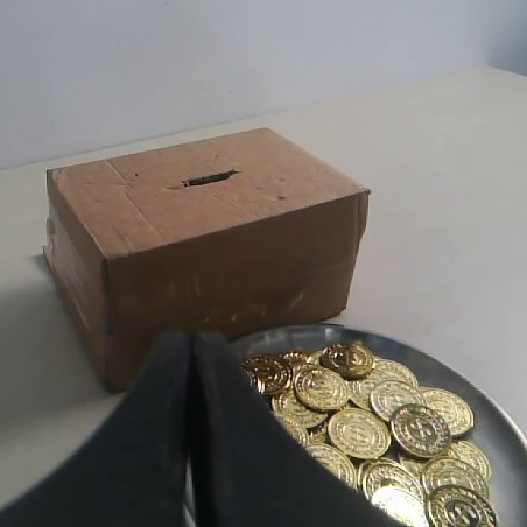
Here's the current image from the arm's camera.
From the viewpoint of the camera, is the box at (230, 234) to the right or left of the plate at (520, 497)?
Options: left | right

left

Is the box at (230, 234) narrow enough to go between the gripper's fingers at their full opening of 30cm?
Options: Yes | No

Yes

